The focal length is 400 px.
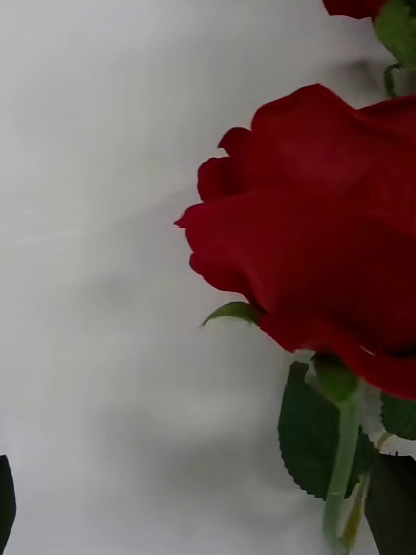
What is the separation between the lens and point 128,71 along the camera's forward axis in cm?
13.0

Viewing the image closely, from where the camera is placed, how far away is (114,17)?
0.126 metres

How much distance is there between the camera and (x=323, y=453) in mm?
144

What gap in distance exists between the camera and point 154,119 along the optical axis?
0.438 feet

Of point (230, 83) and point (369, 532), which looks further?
point (369, 532)

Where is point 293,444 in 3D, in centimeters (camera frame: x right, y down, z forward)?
(3.1, 6.1, 14.8)

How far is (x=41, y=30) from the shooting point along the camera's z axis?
4.97 inches

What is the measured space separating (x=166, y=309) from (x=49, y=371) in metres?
0.053

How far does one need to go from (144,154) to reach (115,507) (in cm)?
14.4

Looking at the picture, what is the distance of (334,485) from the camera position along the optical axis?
14.6 centimetres

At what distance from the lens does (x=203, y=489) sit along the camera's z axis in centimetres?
16.6

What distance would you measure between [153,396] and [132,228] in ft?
0.217

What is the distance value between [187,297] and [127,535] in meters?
0.109

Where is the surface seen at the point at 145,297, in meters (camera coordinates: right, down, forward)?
(-0.023, 0.007, 0.147)

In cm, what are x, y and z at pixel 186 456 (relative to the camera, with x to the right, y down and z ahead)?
(-0.9, 7.3, 16.3)

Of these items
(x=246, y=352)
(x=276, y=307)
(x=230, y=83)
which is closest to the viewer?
(x=276, y=307)

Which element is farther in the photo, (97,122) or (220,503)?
(220,503)

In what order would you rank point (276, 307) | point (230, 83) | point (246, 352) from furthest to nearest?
1. point (246, 352)
2. point (230, 83)
3. point (276, 307)

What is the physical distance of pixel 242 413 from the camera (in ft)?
0.521

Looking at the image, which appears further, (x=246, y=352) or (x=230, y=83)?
(x=246, y=352)

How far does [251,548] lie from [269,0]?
0.211 m

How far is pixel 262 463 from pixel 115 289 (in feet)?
0.303

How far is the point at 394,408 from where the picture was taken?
135mm
